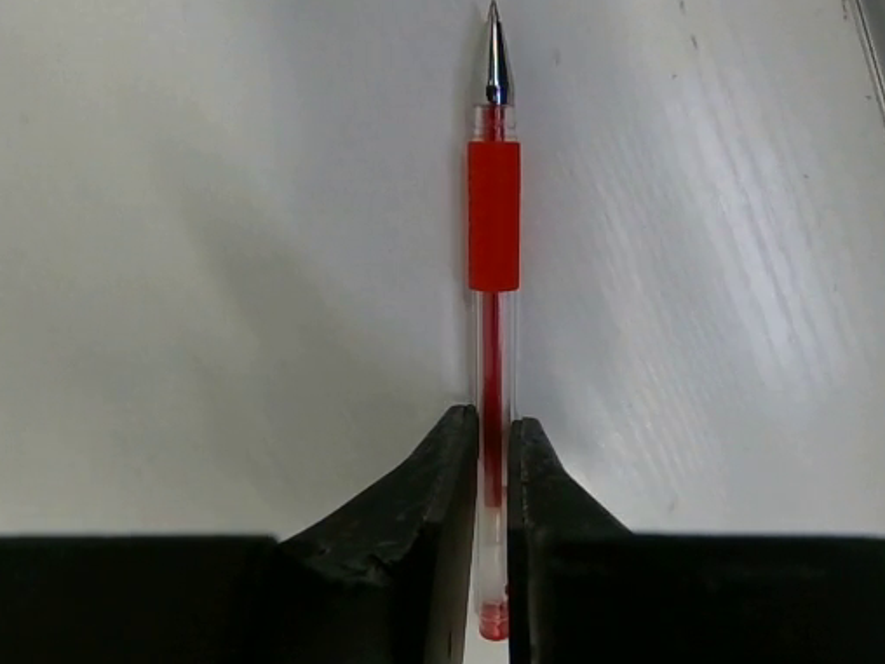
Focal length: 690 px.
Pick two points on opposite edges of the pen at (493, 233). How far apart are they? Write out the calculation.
Actual size ~ 14.3 cm
Edges: (493, 2), (493, 638)
Size in the image = 638 - 2 = 636 px
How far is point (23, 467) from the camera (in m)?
0.145
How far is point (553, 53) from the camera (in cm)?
13.5
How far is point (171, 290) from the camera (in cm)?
13.9
